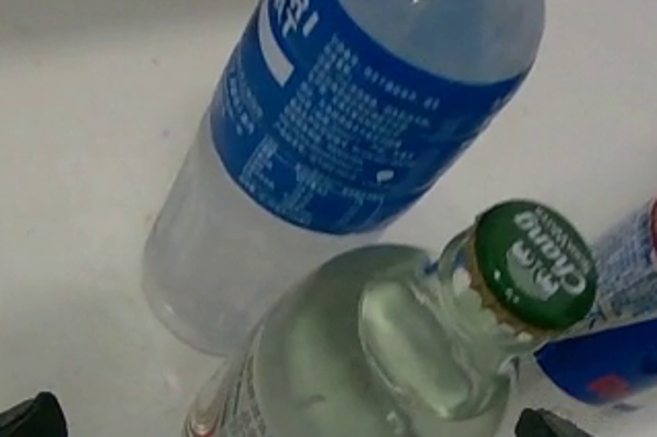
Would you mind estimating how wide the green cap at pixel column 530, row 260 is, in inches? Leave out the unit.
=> 1.1
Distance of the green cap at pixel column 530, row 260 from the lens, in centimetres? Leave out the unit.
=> 14.7
